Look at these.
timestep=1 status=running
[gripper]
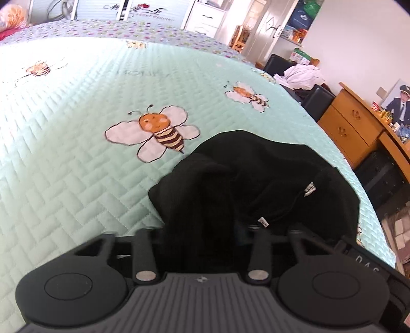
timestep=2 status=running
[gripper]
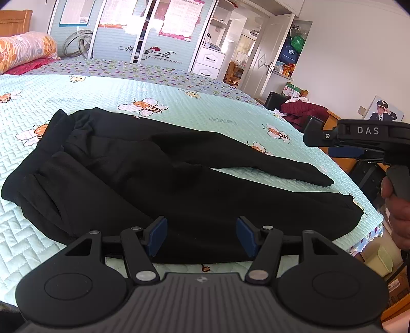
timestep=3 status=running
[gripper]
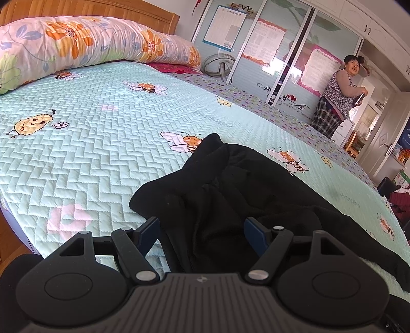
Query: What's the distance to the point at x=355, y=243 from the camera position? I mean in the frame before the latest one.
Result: 33.5 cm
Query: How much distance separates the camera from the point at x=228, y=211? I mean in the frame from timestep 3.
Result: 22.8 cm
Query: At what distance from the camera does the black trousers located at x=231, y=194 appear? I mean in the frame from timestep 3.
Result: 26.7 cm
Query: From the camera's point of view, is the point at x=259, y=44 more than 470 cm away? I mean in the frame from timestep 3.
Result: no
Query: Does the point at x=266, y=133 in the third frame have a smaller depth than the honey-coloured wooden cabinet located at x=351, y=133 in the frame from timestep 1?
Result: yes
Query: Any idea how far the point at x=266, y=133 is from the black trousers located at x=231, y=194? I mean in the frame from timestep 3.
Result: 53.1 cm
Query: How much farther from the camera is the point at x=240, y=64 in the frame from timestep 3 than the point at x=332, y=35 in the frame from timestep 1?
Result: 89.9 cm
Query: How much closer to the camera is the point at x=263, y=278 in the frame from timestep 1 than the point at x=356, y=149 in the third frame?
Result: 333.8 cm
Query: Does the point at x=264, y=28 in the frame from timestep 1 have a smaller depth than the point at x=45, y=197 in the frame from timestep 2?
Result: no
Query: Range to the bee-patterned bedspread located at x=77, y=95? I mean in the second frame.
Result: 50.2 cm
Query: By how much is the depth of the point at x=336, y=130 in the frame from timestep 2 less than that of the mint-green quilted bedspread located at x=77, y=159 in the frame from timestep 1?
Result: 3.1 cm
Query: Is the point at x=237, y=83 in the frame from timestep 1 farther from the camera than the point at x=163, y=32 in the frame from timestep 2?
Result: no
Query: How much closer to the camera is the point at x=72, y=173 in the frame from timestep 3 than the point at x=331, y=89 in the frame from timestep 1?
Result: 117.6 cm
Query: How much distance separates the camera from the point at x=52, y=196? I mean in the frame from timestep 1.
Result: 14.0 cm
